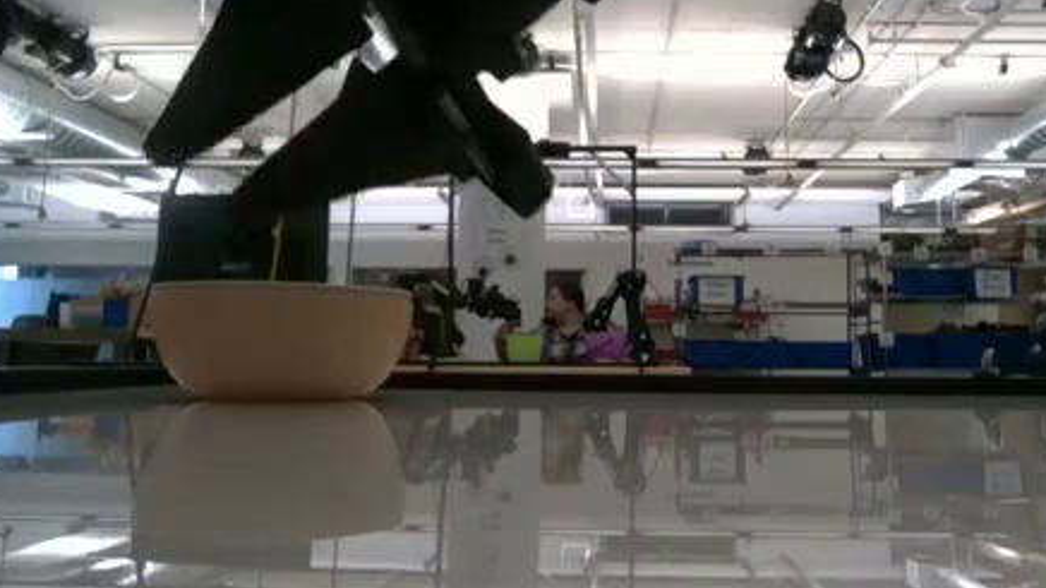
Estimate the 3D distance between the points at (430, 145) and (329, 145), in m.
0.036
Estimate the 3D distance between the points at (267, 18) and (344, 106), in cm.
5.2
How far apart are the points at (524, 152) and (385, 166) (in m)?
0.052
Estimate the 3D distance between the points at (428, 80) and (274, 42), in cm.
6.8
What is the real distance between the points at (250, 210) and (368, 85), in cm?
6.0
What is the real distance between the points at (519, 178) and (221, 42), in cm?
10.8
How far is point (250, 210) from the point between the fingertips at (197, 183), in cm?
1.7
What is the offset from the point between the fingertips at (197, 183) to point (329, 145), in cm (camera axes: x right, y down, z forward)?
3.4, -1.5, 2.0
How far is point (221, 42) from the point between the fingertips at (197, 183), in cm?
4.6
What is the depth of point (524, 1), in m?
0.246
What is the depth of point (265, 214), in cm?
25.6
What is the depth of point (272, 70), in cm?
21.4
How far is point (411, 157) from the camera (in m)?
0.258
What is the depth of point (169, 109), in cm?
22.6
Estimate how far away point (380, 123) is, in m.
0.264
